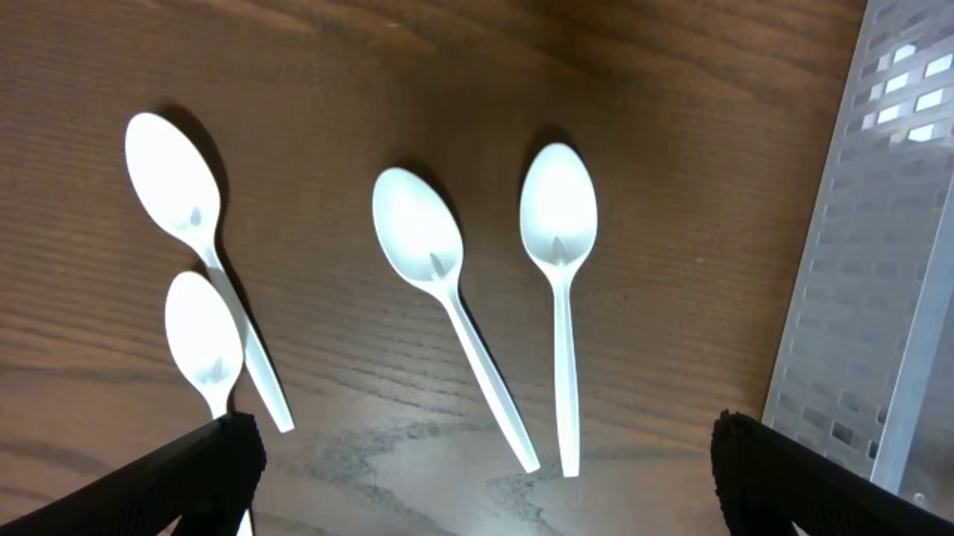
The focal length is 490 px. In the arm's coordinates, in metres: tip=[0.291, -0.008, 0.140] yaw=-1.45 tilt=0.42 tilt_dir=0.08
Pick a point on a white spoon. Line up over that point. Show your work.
White spoon: at (200, 325)
Where the gripper would land: (473, 326)
Error right in the picture ≈ -0.135 m
Error up in the picture ≈ 0.000 m
Picture right, in the arm's axes = (cos(yaw), sin(yaw)) = (cos(-1.45), sin(-1.45)) = (0.121, -0.993)
Picture up, in the arm's axes = (-sin(yaw), cos(yaw)) = (0.993, 0.121)
Move = error right × picture right + error up × picture up = -0.135 × (0.121, -0.993) + 0.000 × (0.993, 0.121) = (-0.016, 0.134) m
Goal = tip + move = (0.291, -0.008) + (-0.016, 0.134) = (0.275, 0.126) m
Distance to move = √((-0.016)² + 0.134²) = 0.135 m
Lined up before the move (within 0.02 m)? 0.135 ≥ 0.02, so no
